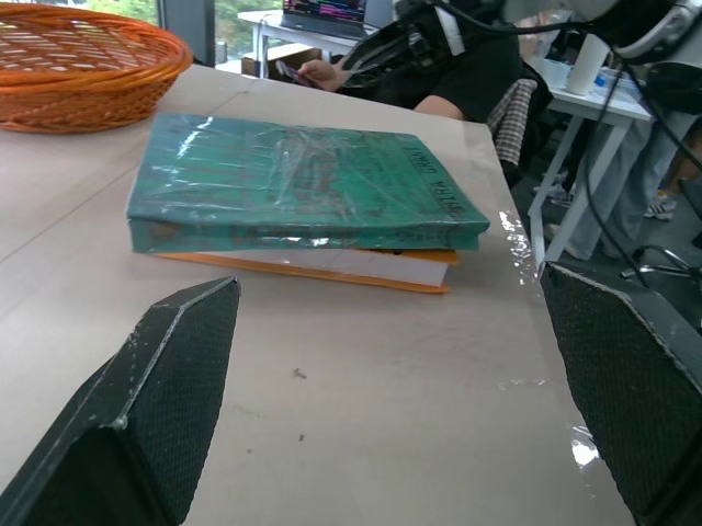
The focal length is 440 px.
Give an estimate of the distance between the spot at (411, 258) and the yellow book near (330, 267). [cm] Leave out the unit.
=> 5.2
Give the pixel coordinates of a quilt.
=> Not visible
